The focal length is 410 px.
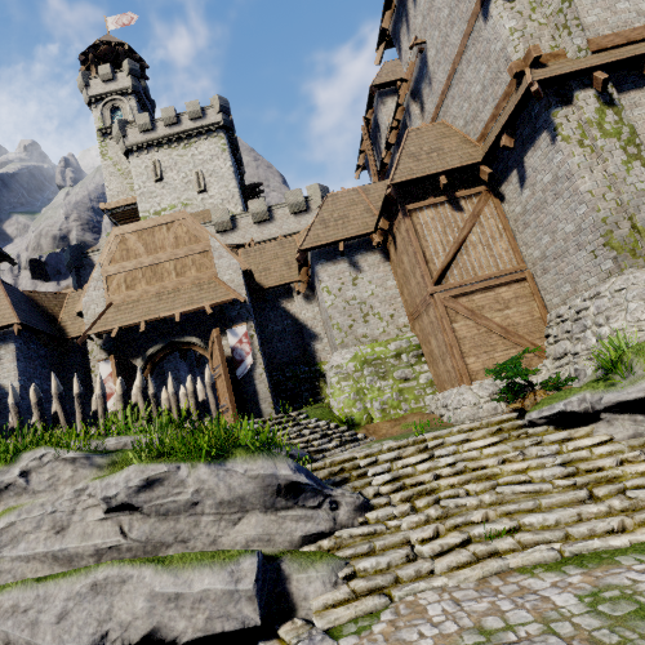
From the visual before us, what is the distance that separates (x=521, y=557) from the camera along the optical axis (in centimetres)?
668

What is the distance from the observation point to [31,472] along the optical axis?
22.1ft

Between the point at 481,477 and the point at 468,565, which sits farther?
the point at 481,477

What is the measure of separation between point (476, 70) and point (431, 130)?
249 cm

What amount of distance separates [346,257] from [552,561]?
12.0 meters

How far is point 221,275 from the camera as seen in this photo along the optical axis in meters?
16.0

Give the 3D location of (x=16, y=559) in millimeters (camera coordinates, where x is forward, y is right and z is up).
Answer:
(6115, -4963, -3831)

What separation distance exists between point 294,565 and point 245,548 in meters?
0.92

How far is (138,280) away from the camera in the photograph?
15953 millimetres

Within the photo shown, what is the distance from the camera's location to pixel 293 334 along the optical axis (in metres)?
18.6

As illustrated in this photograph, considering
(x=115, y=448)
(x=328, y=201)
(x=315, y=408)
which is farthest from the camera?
(x=328, y=201)

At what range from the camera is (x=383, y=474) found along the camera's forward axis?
9226 millimetres

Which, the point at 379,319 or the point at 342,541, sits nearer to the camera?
the point at 342,541

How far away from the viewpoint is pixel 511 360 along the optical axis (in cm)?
1067

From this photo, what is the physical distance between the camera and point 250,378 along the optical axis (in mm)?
14986

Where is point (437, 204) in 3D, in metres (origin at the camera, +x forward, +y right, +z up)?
(13.71, 3.61, 3.73)

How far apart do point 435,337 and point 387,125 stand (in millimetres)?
13093

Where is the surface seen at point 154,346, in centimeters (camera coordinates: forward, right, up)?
(1517, -642, -92)

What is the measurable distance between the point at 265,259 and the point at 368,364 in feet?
27.4

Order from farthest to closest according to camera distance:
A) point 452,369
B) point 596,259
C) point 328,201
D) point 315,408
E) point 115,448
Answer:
1. point 328,201
2. point 315,408
3. point 452,369
4. point 596,259
5. point 115,448

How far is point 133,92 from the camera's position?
45153mm

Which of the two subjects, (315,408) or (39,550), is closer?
(39,550)

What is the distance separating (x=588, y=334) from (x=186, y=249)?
13548 millimetres
